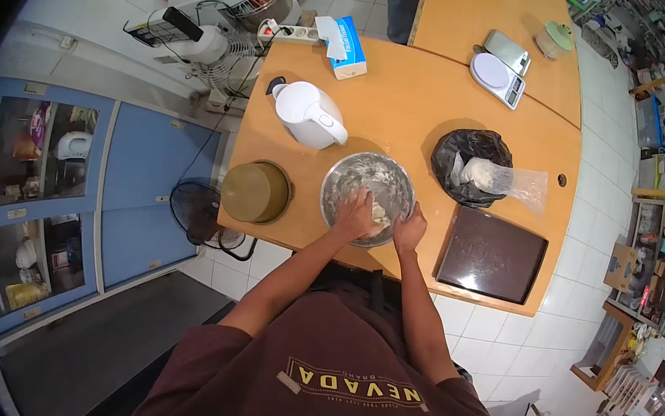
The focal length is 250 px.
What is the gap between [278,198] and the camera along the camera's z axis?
75.6 centimetres

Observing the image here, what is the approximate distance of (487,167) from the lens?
1.998 feet

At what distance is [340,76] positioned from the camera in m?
0.678

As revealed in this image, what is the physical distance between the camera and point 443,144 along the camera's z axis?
628 mm

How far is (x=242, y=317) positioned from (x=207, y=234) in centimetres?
115.1

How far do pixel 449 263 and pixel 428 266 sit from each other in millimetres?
64

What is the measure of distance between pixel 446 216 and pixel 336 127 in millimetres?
405

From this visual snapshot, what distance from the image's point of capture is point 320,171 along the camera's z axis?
75.6 cm

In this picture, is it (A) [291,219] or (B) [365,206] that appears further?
(A) [291,219]

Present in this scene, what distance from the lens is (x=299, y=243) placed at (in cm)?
74.9

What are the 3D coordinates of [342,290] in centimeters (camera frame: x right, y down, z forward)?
(2.0, 17.0, 50.6)

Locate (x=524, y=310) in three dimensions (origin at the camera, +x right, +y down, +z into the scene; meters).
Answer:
(0.666, 0.345, 0.640)

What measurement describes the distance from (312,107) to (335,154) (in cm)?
24.9

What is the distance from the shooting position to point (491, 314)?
1295mm

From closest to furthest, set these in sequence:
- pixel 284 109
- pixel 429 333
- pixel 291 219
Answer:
pixel 429 333
pixel 284 109
pixel 291 219

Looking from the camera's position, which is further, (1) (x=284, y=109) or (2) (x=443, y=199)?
(2) (x=443, y=199)

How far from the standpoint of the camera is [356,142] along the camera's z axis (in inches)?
28.74

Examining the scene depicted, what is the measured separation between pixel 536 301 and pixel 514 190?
0.465m

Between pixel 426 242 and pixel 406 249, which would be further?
pixel 426 242

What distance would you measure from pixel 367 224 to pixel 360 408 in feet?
1.413

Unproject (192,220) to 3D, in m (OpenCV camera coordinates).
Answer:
(-0.771, 0.056, 1.246)

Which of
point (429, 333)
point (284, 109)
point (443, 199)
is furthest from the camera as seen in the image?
point (443, 199)

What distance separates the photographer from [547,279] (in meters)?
0.604
